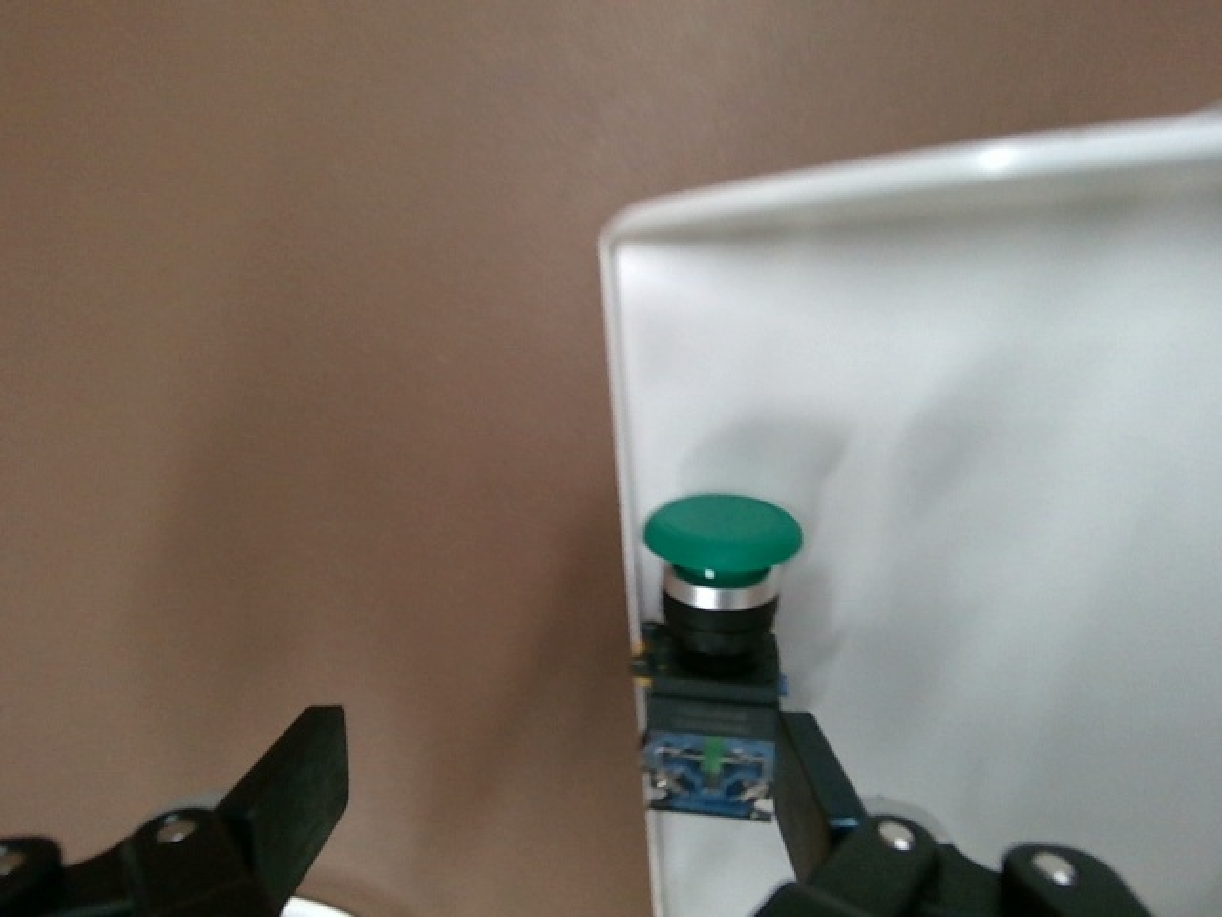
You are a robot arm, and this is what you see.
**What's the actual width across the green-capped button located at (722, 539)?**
approx. 35 millimeters

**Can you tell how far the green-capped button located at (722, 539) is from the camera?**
approx. 167 millimeters

